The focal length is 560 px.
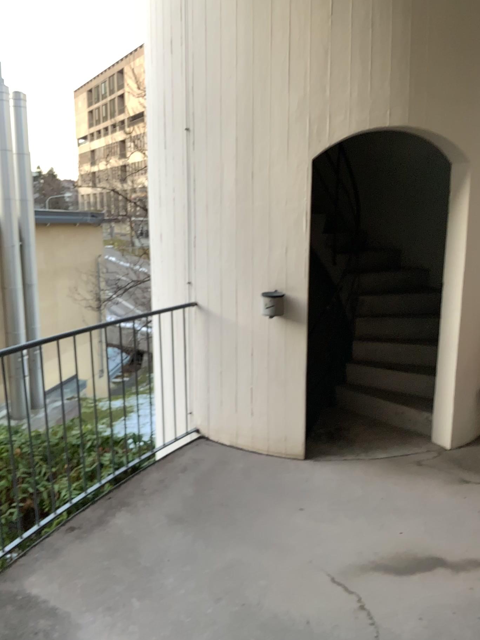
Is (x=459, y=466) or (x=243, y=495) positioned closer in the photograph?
(x=243, y=495)

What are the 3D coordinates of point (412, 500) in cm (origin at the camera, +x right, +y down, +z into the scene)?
(101, 106, 333)

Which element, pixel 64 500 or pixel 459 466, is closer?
pixel 64 500

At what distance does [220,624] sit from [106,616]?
1.54 feet

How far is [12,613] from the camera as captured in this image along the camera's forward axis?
2330 mm

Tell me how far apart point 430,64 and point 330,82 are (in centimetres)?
63

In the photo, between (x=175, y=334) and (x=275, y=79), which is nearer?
(x=275, y=79)

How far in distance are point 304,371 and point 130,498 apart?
1987mm

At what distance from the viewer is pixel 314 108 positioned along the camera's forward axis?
347 cm

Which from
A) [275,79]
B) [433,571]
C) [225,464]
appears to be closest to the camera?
[433,571]

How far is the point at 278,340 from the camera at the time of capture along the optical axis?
149 inches

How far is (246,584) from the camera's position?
252 cm

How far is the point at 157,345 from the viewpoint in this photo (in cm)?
438

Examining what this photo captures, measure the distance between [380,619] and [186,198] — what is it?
2861 mm

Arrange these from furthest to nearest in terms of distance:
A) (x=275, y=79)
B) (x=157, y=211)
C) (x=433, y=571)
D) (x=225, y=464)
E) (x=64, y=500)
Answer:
(x=157, y=211)
(x=225, y=464)
(x=275, y=79)
(x=64, y=500)
(x=433, y=571)

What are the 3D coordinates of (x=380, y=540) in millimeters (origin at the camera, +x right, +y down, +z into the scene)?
(722, 1131, 2908)

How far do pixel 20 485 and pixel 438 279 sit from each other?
3034 mm

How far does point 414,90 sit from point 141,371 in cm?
244

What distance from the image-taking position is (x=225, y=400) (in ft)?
13.3

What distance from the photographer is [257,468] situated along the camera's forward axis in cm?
369

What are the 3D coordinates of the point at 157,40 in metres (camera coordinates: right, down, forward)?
(-0.61, -2.04, 4.09)

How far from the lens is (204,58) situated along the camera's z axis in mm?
3739

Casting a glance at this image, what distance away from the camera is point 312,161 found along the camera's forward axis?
14.2ft
